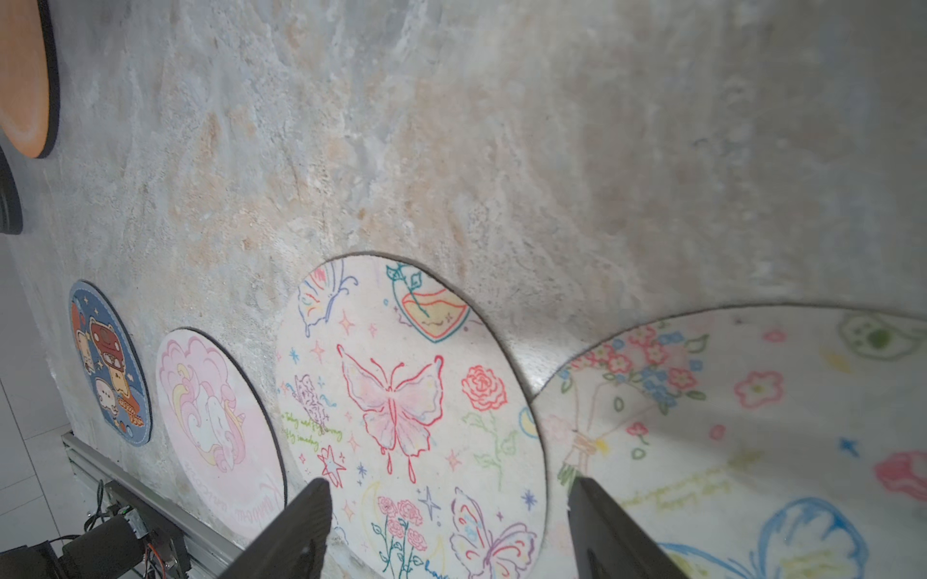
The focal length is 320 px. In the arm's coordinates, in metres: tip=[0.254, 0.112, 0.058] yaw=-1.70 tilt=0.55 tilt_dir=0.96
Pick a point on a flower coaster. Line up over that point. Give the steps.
Flower coaster: at (752, 425)
Spot straight below the gripper: (507, 409)
Error right in the image: about 0.076 m
Error up in the image: about 0.016 m, after correcting for the viewing angle (in raw pixels, the point is below the landing spot)
Image right, in the arm's axes = (cos(yaw), sin(yaw)) = (cos(-1.70), sin(-1.70)) = (-0.129, -0.992)
Image up, in the arm's axes = (-sin(yaw), cos(yaw)) = (0.992, -0.129)
Move = error right * image right + error up * image up = 0.076 * (-0.129, -0.992) + 0.016 * (0.992, -0.129) = (0.006, -0.077) m
Target = tip + move = (0.254, 0.112) + (0.006, -0.077) = (0.260, 0.035) m
Distance to move = sqrt(0.006^2 + (-0.077)^2) = 0.077 m
Lined up before the move (within 0.02 m)? 0.077 >= 0.02, so no
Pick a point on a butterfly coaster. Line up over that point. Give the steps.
Butterfly coaster: at (401, 401)
Spot straight below the gripper: (507, 409)
Error right in the image: about -0.056 m
Error up in the image: about -0.012 m, after correcting for the viewing angle (in raw pixels, the point is above the landing spot)
Image right, in the arm's axes = (cos(yaw), sin(yaw)) = (cos(-1.70), sin(-1.70)) = (-0.129, -0.992)
Image up, in the arm's axes = (-sin(yaw), cos(yaw)) = (0.992, -0.129)
Move = error right * image right + error up * image up = -0.056 * (-0.129, -0.992) + (-0.012) * (0.992, -0.129) = (-0.005, 0.057) m
Target = tip + move = (0.254, 0.112) + (-0.005, 0.057) = (0.249, 0.169) m
Distance to move = sqrt((-0.005)^2 + 0.057^2) = 0.057 m
Lined up before the move (within 0.02 m)? 0.057 >= 0.02, so no
